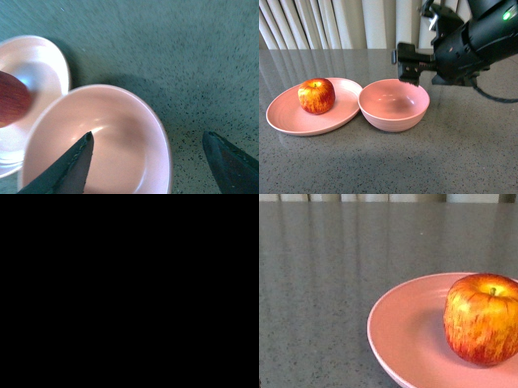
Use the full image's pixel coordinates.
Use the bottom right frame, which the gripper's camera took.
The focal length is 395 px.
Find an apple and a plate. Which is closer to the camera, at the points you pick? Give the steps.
Apple: pixel (488, 319), depth ≈ 28.9 cm
Plate: pixel (413, 351), depth ≈ 33.9 cm
Depths: 28.9 < 33.9
Answer: apple
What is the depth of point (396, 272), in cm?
48.3
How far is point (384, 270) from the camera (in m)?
0.486
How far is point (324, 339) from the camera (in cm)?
36.3
